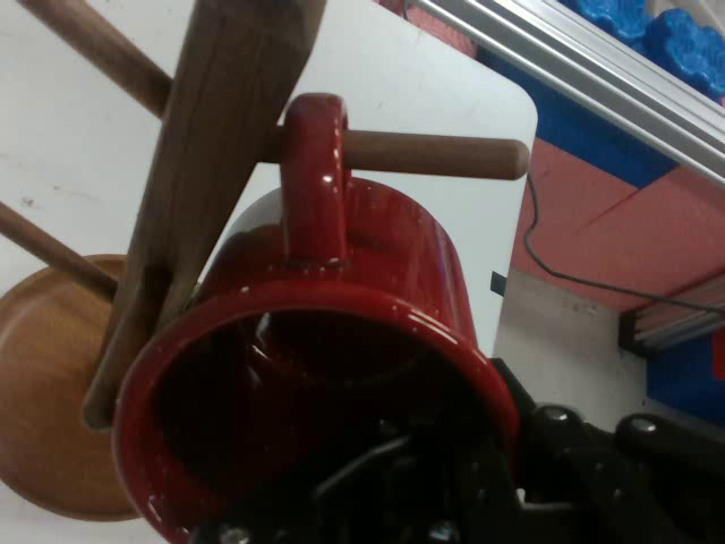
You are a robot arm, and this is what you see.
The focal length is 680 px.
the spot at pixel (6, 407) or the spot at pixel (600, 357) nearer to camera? The spot at pixel (6, 407).
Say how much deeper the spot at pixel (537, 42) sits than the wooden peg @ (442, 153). 646 millimetres.
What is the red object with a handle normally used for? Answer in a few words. drinking hot drinks
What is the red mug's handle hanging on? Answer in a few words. a wooden peg of the rack
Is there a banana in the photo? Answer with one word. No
